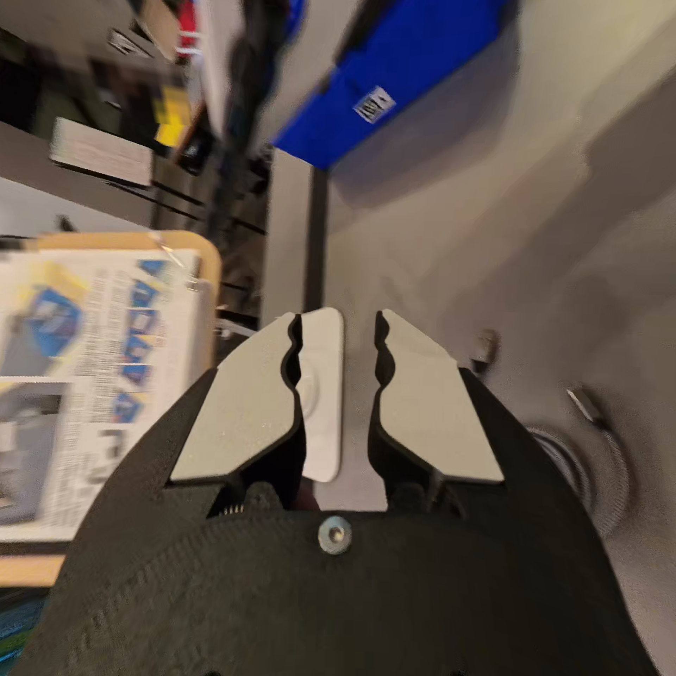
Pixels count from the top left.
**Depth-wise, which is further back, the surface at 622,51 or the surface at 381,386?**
The surface at 622,51.

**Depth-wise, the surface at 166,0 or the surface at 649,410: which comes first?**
The nearer one is the surface at 649,410.

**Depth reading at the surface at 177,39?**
Roughly 1879 millimeters from the viewpoint.

